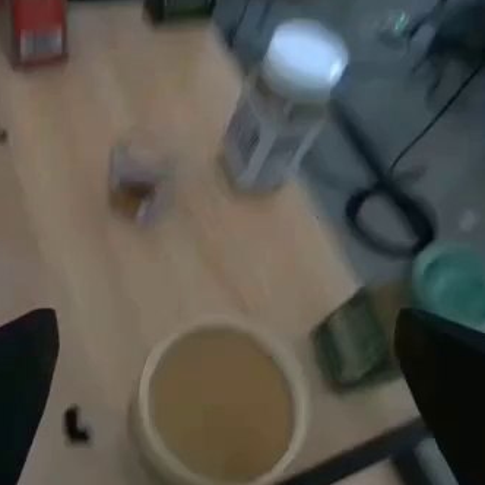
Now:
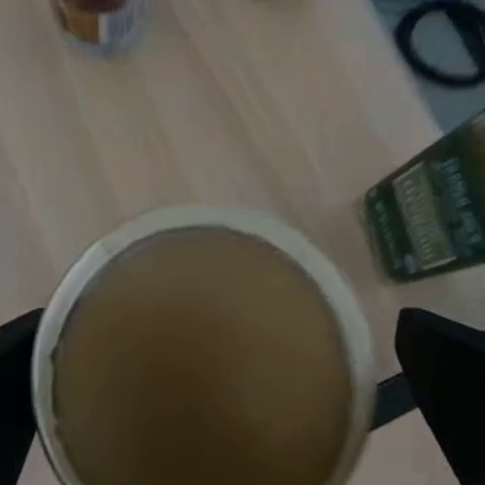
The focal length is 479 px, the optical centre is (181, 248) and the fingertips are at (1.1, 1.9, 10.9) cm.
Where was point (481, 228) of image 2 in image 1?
[376, 352]
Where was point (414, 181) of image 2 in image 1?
[340, 320]
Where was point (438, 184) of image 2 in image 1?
[352, 323]
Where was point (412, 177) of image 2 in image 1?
[339, 317]
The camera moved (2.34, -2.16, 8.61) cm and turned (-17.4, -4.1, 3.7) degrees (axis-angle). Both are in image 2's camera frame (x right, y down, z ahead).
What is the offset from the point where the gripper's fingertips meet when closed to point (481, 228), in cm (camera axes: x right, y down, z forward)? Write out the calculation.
In image 1: (376, 352)
Lens distortion: small
Without the rotation = (376, 352) rotated by (17.4, 4.1, -3.7) degrees = (416, 192)
Disparity in x = 416 - 481 = -65 px
Pixels from centre = 416 - 181 = 235 px
Depth = (focal length * move right - pixels from centre * move ahead) / disparity = (479 * 2.34 - 235 * 8.61) / (-65) = (1120.86 - 2023.35) / (-65) = -902.49 / (-65) = 13.9 cm
Right of the camera = (x - centre x) * depth / focal length = (481 - 181) * 13.9 / 479 = 8.7 cm
Down from the camera = (y - centre y) * depth / focal length = (228 - 248) * 13.9 / 479 = -0.6 cm
Offset = (right, down, depth) - fingertips = (8.7, -0.6, 13.9) - (1.1, 1.9, 10.9) = (7.6, -2.5, 3.0) cm
Between the fingers? no
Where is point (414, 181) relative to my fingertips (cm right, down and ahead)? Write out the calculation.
In image 1: (340, 320)
Lens distortion: small
Without the rotation = (340, 320) rotated by (17.4, 4.1, -3.7) degrees = (380, 161)
Disparity in x = 380 - 414 = -34 px
Pixels from centre = 380 - 181 = 199 px
Depth = (focal length * move right - pixels from centre * move ahead) / disparity = (479 * 2.34 - 199 * 8.61) / (-34) = (1120.86 - 1713.39) / (-34) = -592.53 / (-34) = 17.4 cm
Right of the camera = (x - centre x) * depth / focal length = (414 - 181) * 17.4 / 479 = 8.5 cm
Down from the camera = (y - centre y) * depth / focal length = (181 - 248) * 17.4 / 479 = -2.4 cm
Offset = (right, down, depth) - fingertips = (8.5, -2.4, 17.4) - (1.1, 1.9, 10.9) = (7.4, -4.3, 6.5) cm
Between the fingers? no
